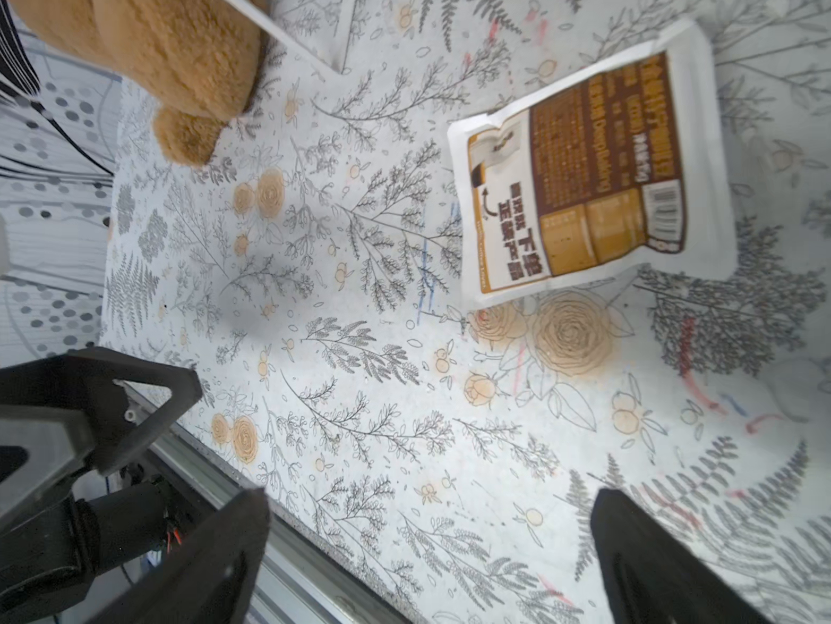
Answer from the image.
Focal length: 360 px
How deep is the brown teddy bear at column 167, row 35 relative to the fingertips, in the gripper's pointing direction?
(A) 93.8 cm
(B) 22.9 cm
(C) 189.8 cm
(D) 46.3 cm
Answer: B
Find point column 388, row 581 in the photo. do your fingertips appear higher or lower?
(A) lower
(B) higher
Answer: B
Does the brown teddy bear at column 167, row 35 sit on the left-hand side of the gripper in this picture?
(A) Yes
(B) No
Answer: A
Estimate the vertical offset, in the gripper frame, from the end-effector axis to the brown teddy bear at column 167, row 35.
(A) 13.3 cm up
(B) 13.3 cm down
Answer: A
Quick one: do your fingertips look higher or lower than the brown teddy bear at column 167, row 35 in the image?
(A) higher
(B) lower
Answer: B
